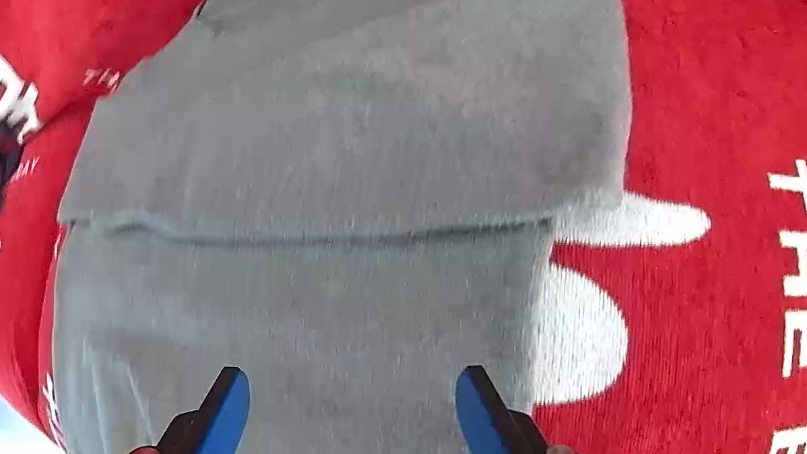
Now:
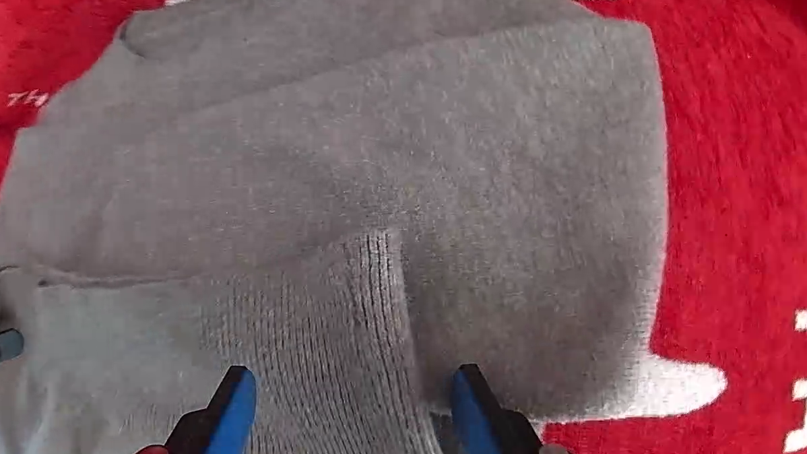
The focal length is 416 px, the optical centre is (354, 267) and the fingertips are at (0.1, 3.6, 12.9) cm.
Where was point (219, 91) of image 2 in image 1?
[287, 45]
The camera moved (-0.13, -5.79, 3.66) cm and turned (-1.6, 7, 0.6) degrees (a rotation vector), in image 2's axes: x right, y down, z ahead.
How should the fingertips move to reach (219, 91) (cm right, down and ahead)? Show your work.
Same point in image 1: (287, 45)
Lens distortion: too large to triangulate
Depth by eye ≈ 20.3 cm
Right of the camera ≈ -7.4 cm
Down from the camera ≈ -9.6 cm
From the fingertips = (right, down, depth) - fingertips = (-7.4, -9.6, 20.3) - (0.1, 3.6, 12.9) = (-7.5, -13.2, 7.4) cm
Between the fingers? no
